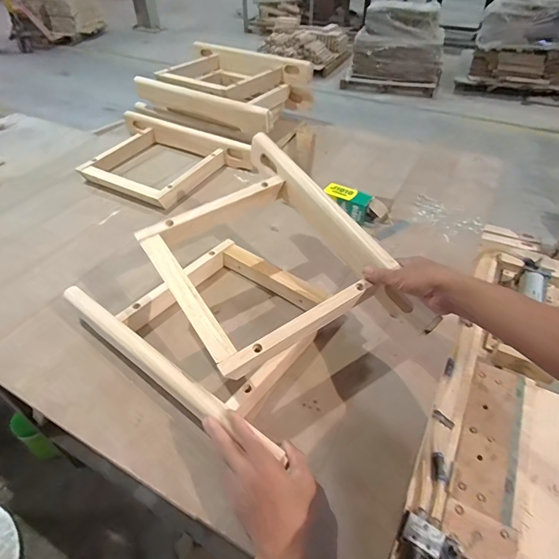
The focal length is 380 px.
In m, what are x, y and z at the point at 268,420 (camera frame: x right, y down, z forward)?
(-0.017, 0.221, 0.603)

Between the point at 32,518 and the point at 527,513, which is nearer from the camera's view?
the point at 527,513

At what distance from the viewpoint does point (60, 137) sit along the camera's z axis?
176.4cm

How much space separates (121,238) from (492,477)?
34.12 inches

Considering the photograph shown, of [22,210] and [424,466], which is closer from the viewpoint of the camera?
[424,466]

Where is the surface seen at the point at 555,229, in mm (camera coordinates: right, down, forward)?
(1727, -313, 2409)

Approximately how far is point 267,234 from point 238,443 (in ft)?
1.801

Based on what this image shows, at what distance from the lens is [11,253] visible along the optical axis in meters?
0.860

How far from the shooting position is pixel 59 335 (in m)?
0.712

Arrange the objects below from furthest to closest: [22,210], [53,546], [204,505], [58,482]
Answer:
[58,482] → [53,546] → [22,210] → [204,505]

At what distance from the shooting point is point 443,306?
0.530m

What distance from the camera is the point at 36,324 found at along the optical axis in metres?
0.722

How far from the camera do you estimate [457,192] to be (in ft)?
3.558

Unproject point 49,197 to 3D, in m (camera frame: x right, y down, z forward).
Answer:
(-0.617, -0.221, 1.034)

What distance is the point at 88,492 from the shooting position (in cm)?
134.4

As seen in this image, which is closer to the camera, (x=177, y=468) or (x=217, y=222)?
(x=177, y=468)

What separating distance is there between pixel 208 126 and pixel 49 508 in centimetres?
140.0

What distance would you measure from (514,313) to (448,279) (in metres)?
0.089

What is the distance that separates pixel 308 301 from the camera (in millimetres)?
734

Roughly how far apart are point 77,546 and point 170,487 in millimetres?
1059

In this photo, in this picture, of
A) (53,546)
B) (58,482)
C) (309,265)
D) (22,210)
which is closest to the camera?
(309,265)

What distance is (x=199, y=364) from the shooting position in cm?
66.7

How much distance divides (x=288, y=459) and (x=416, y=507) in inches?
9.12
